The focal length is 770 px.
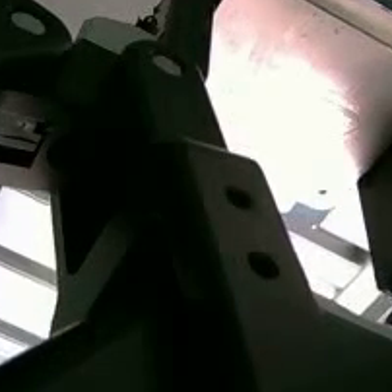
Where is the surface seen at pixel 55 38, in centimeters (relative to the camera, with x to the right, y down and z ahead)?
(-2.0, -2.3, 11.1)

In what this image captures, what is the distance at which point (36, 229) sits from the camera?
0.315 meters

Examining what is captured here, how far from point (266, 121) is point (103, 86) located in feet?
0.150

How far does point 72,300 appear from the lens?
102 mm

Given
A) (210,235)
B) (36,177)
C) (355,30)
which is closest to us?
(210,235)

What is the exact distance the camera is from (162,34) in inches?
5.13

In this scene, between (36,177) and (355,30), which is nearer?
(36,177)

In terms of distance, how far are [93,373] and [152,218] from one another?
0.076ft

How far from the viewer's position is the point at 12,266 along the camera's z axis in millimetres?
330

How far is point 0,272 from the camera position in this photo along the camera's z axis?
1.087 ft

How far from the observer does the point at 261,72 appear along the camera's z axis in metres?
0.143

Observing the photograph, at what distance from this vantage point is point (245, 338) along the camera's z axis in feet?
0.236

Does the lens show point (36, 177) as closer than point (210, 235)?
No

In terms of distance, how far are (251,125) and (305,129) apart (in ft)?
0.036

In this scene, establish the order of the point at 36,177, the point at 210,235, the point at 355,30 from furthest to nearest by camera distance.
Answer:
the point at 355,30 > the point at 36,177 > the point at 210,235

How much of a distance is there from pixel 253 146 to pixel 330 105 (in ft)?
0.057

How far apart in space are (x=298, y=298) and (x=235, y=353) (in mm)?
12

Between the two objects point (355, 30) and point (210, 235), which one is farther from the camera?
point (355, 30)

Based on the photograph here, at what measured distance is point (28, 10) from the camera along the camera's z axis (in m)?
0.114

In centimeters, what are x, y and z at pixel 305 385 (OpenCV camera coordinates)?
(1.0, 1.7, 7.1)

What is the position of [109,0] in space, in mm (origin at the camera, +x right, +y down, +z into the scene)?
(-28, -63, 246)

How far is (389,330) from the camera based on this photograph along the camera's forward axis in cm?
9.4

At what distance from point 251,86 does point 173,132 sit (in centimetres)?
4.9
